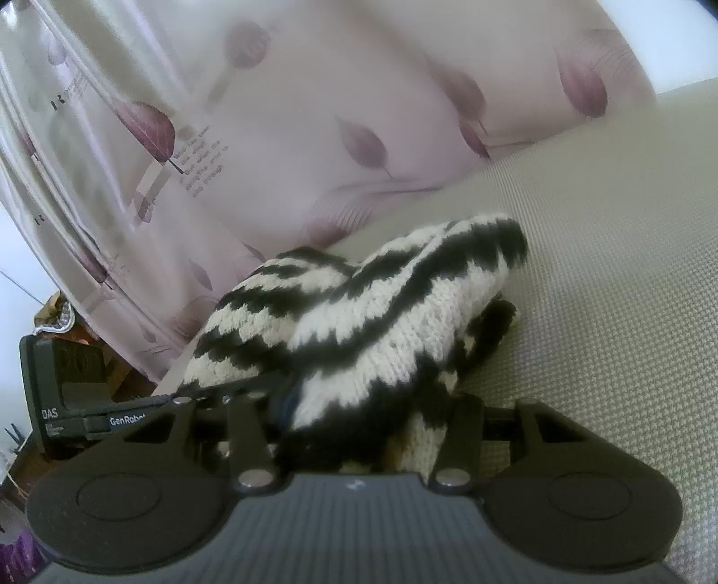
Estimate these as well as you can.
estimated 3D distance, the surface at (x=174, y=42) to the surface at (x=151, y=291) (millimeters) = 590
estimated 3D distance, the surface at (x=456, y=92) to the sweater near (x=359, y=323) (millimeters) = 337
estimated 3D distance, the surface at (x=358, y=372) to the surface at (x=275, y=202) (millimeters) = 457
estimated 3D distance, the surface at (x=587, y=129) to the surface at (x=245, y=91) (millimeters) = 436
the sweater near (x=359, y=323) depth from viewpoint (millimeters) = 93
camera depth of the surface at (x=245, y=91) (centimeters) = 38.4
